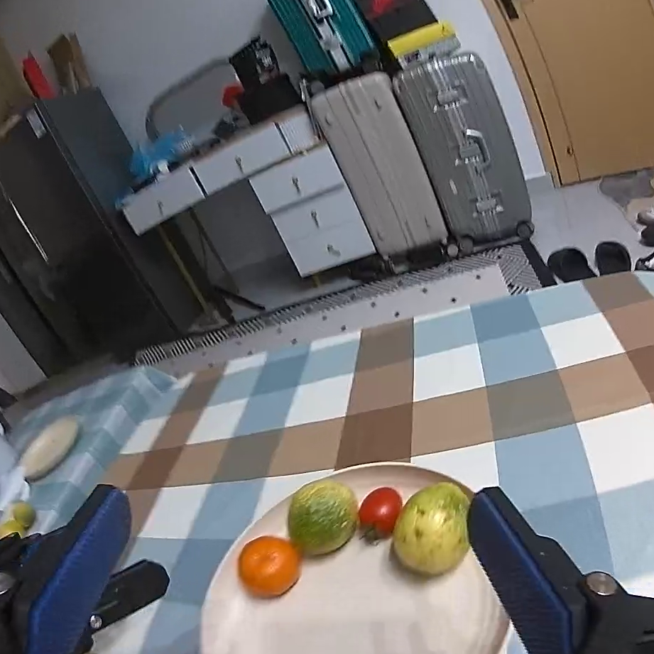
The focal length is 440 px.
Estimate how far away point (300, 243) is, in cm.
175.9
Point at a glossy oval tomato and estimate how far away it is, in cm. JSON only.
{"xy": [269, 567], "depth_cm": 26.2}
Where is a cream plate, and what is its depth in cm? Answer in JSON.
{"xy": [56, 439], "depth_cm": 88.3}
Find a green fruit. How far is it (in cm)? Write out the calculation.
Pixel: (324, 510)
Opposite edges: (287, 517), (357, 517)
Size in pixels = 357 - 287 = 70 px
True size ≈ 4.5 cm
Depth = focal length × true size / size in pixels = 440 × 4.5 / 70 = 28.3 cm
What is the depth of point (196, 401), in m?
0.56
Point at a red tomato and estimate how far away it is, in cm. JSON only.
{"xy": [379, 510], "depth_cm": 27.0}
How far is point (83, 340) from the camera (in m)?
2.47
